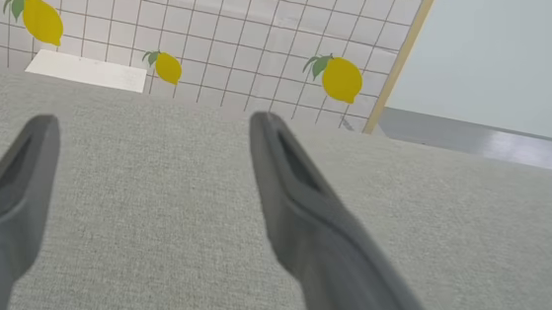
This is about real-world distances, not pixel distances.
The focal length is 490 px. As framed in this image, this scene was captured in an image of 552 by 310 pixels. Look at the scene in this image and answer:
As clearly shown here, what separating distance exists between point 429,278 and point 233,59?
0.660 m

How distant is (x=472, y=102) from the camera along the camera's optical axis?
1.242m

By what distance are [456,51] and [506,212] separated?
812 millimetres

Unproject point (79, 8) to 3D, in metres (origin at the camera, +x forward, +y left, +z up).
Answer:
(0.809, 0.346, 0.265)

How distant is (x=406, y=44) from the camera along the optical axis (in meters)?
0.948

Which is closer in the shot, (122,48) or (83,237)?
(83,237)

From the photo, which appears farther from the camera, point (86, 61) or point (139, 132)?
point (86, 61)

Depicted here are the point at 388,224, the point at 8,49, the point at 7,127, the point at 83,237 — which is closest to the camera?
the point at 83,237

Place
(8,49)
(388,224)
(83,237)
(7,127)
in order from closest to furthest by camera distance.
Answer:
(83,237) < (7,127) < (388,224) < (8,49)

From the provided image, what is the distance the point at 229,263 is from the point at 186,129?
13.7cm

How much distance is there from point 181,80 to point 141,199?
65.7 cm

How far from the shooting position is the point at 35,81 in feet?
1.262

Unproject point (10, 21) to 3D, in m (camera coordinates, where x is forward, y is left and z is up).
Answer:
(0.799, 0.482, 0.246)

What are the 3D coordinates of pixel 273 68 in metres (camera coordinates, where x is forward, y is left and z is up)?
(0.938, 0.006, 0.163)

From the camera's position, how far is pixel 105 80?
81.8 centimetres

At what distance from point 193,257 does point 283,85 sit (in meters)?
0.715

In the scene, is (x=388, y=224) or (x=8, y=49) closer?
(x=388, y=224)

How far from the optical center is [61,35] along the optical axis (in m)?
0.832

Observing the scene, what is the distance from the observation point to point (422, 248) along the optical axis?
35.2 cm

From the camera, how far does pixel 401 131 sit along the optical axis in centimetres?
125.4

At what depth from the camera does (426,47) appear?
114.5cm

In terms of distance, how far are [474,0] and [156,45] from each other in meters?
0.660

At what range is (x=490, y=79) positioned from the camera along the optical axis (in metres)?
1.214
